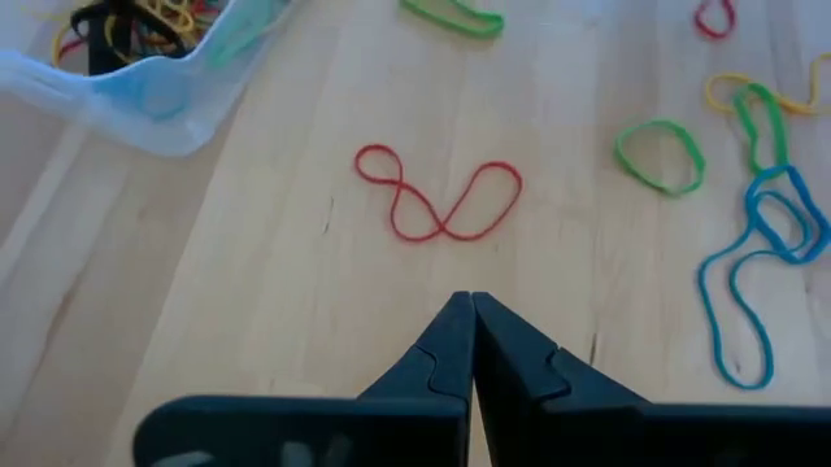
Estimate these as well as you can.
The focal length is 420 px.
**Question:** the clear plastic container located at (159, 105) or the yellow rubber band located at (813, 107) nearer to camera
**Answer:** the clear plastic container

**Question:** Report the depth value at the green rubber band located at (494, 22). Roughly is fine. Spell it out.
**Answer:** thirty-one centimetres

